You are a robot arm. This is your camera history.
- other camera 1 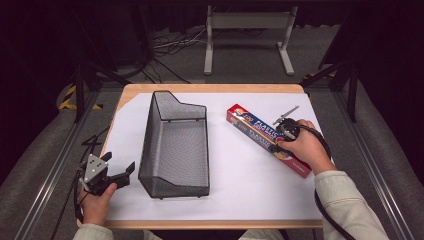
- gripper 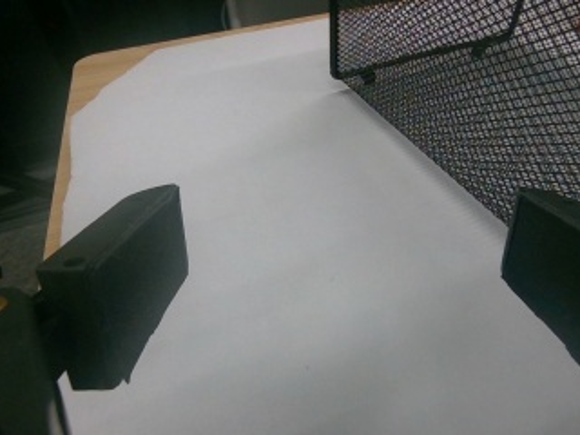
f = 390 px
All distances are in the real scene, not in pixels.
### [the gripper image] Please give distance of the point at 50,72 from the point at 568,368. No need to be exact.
1466 mm

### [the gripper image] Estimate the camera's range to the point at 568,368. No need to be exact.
129 mm

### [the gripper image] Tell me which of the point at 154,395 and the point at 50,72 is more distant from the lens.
the point at 50,72

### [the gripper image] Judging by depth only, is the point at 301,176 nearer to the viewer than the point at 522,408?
no

